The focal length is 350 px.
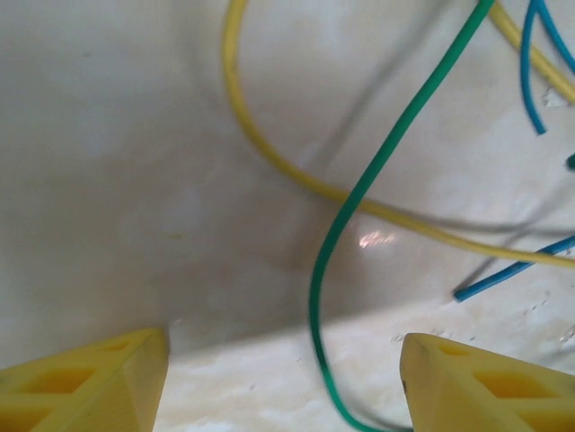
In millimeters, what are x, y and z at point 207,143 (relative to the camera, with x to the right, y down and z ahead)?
(-17, -18, 83)

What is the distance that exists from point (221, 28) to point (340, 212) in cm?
5.3

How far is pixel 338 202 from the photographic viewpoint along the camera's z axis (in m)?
0.095

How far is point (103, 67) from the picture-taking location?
73 millimetres

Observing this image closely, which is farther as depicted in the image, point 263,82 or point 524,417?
point 263,82

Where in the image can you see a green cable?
[359, 193]

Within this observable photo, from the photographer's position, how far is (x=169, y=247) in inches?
3.46

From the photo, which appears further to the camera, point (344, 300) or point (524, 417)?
point (344, 300)

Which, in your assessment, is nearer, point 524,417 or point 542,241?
point 524,417

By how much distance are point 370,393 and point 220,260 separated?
0.073 meters

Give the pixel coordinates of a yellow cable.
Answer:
[269, 148]

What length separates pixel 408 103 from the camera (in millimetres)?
91

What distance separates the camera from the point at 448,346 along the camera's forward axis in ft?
0.267

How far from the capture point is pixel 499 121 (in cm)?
9.9

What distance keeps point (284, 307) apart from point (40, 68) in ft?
0.264

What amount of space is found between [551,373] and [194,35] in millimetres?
100

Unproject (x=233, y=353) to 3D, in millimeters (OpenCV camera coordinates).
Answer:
(-14, 39, 102)

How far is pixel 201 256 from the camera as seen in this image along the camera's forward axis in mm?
91

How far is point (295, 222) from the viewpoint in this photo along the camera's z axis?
0.308ft
